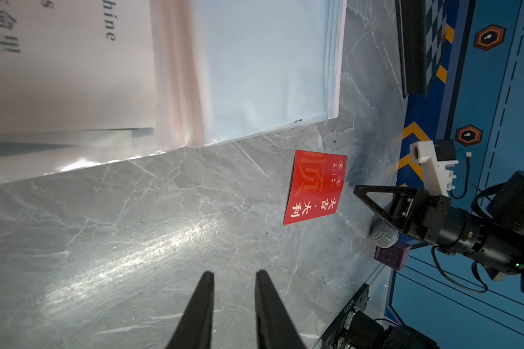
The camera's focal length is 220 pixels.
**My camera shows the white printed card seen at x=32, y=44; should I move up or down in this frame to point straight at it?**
Up.

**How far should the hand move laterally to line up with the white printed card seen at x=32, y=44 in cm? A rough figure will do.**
9 cm to the left.

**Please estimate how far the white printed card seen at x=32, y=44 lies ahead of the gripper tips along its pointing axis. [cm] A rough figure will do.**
Approximately 5 cm.

